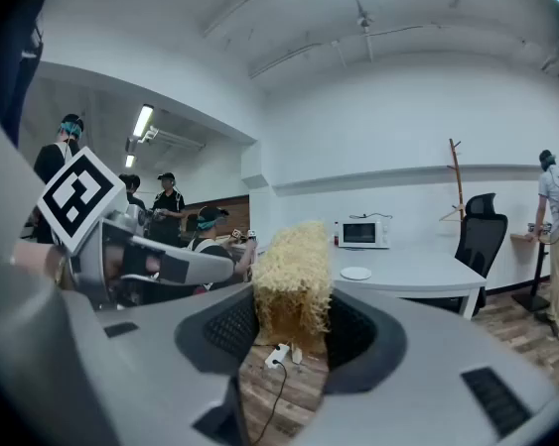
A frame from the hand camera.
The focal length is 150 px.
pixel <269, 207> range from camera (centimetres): 203
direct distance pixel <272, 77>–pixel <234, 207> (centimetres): 230
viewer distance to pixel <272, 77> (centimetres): 170
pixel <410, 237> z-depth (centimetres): 123
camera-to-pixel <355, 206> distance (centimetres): 156
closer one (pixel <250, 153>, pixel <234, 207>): pixel <250, 153>
